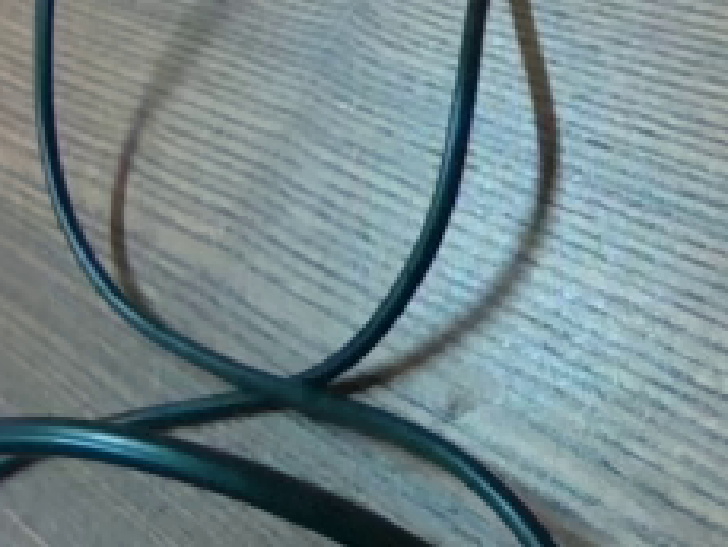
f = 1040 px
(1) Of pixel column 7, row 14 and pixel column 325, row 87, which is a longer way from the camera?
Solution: pixel column 7, row 14
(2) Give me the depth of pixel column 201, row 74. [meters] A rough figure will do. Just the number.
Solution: 0.22
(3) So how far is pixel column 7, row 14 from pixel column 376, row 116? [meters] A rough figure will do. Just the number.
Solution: 0.13
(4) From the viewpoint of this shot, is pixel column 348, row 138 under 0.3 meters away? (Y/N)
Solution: Y
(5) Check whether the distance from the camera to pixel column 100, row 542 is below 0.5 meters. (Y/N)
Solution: Y
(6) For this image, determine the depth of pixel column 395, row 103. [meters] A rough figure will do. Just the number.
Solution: 0.19
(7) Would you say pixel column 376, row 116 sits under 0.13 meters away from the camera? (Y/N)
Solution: N
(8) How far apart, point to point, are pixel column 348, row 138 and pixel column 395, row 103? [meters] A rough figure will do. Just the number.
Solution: 0.01
